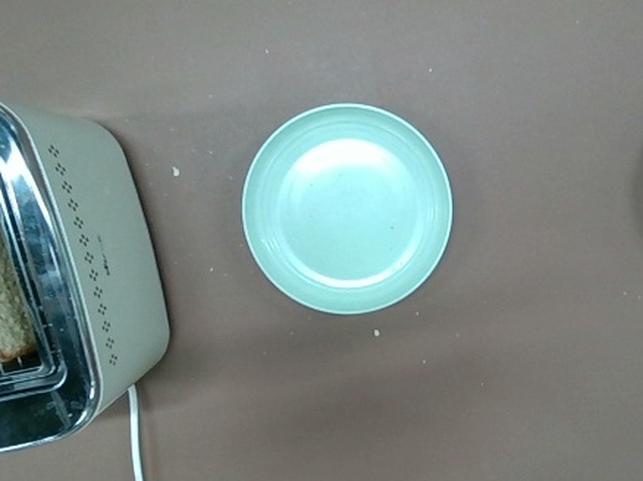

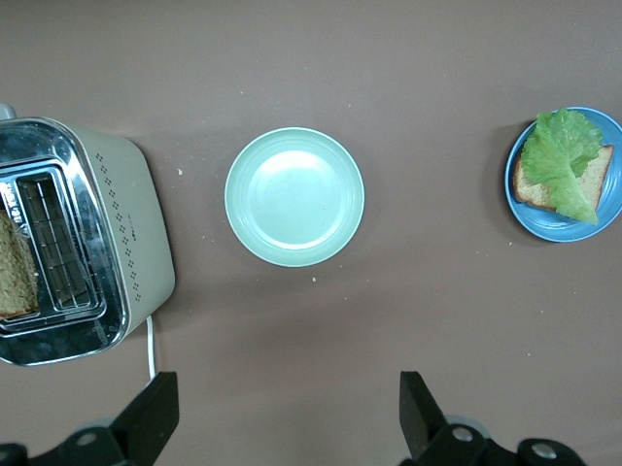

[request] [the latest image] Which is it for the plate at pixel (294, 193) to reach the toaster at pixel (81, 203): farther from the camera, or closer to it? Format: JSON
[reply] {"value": "closer"}
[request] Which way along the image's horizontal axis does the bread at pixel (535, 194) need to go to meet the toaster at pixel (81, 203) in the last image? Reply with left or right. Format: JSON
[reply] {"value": "left"}
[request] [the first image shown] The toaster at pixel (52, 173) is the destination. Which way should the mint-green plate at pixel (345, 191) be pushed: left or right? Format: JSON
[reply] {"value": "left"}
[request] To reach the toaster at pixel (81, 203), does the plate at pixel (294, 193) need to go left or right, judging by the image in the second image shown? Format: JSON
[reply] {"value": "left"}
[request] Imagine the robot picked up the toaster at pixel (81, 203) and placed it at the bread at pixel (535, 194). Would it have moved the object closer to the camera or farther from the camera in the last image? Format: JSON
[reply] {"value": "farther"}
